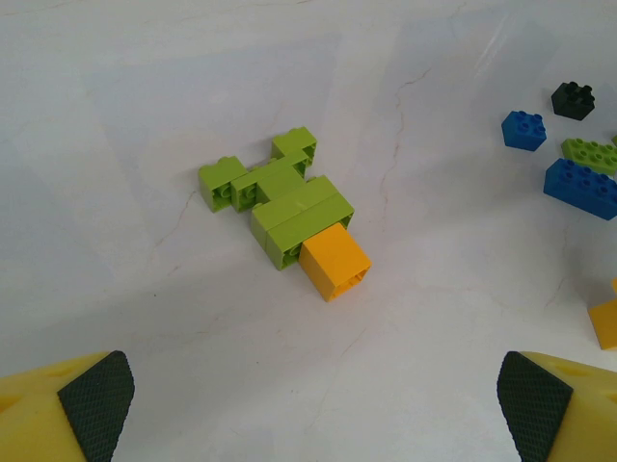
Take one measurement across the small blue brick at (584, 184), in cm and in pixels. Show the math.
True size ~ 3.5 cm
Opposite edges: (575, 206), (591, 170)
Size in the image = sqrt((591 - 575)**2 + (206 - 170)**2) = 39 px
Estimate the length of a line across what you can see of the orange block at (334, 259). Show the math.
True size ~ 4.1 cm
Opposite edges: (310, 277), (357, 243)
Size in the image = sqrt((357 - 310)**2 + (277 - 243)**2) = 58 px
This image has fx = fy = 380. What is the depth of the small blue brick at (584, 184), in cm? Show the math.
Distance from the camera = focal length * true size / size in the image = 380 * 3.5 / 39 = 34.1 cm
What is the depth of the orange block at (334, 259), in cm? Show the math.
Distance from the camera = focal length * true size / size in the image = 380 * 4.1 / 58 = 26.9 cm
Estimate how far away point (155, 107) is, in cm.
33.8
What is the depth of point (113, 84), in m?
0.344
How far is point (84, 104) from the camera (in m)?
0.328
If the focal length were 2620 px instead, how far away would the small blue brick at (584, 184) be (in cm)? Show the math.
Distance from the camera = focal length * true size / size in the image = 2620 * 3.5 / 39 = 235.1 cm
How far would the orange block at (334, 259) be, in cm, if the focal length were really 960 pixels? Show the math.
Distance from the camera = focal length * true size / size in the image = 960 * 4.1 / 58 = 67.9 cm
